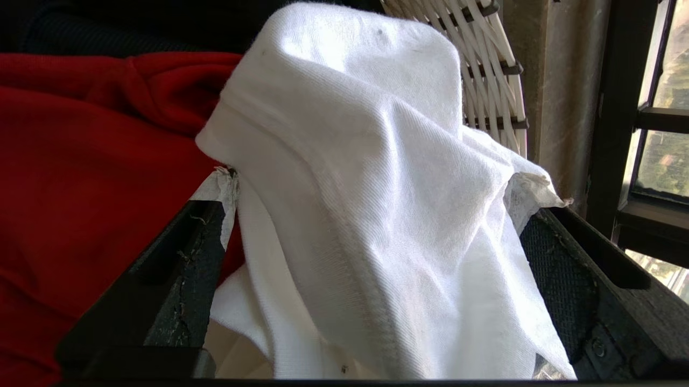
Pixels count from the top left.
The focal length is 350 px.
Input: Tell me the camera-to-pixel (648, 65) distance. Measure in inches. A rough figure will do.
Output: 14
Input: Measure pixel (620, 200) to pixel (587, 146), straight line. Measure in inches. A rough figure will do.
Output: 3
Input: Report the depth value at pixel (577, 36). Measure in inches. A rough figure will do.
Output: 15
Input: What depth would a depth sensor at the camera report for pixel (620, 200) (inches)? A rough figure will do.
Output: 17
